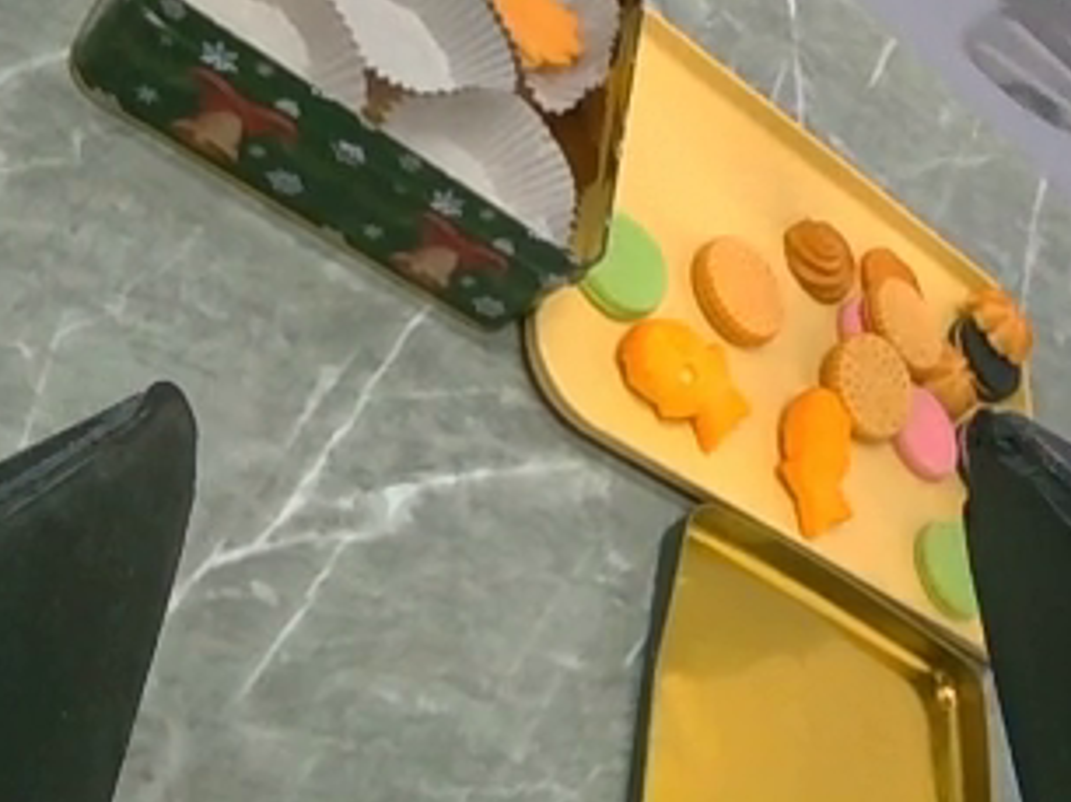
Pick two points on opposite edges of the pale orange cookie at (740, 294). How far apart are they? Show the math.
Physical span ~ 4.8 cm
Endpoints: (697, 251), (776, 330)
Apparent span = sqrt((776 - 697)**2 + (330 - 251)**2) = 112 px
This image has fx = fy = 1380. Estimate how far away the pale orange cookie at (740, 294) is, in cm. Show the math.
Depth = focal length * physical span / apparent span = 1380 * 4.8 / 112 = 59.1 cm
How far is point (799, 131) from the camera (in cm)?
66.0
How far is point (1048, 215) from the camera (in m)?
0.857
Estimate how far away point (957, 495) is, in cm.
63.9
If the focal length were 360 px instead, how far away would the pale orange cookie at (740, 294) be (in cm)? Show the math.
Depth = focal length * physical span / apparent span = 360 * 4.8 / 112 = 15.4 cm
